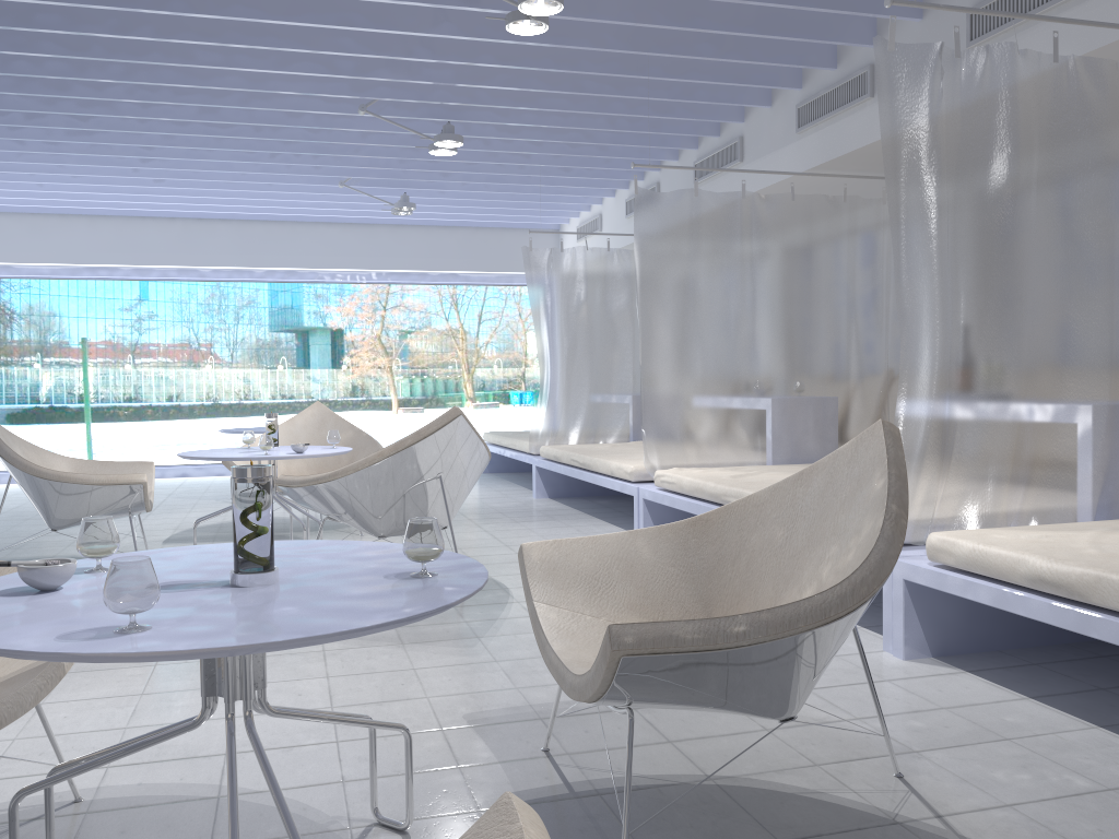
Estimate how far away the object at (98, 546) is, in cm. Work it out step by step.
Edge pixels: (97, 516), (97, 572)
Physical size ≈ 9.6 cm
Apparent size = 572 - 516 = 56 px
Focal length ≈ 970 px
Distance from the camera = focal length · physical size / apparent size = 970 · 9.6 / 56 = 166.3 cm
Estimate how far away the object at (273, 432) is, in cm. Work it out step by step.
Edge pixels: (272, 413), (273, 447)
Physical size ≈ 16.9 cm
Apparent size = √((273 - 272)² + (447 - 413)²) = 34 px
Distance from the camera = focal length · physical size / apparent size = 970 · 16.9 / 34 = 482.1 cm
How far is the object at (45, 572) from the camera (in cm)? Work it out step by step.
Edge pixels: (16, 570), (76, 568)
Physical size ≈ 9.2 cm
Apparent size = √((76 - 16)² + (570 - 568)²) = 60 px
Distance from the camera = focal length · physical size / apparent size = 970 · 9.2 / 60 = 148.7 cm
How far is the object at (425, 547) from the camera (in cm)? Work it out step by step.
Edge pixels: (423, 516), (423, 577)
Physical size ≈ 9.9 cm
Apparent size = 577 - 516 = 61 px
Distance from the camera = focal length · physical size / apparent size = 970 · 9.9 / 61 = 157.4 cm
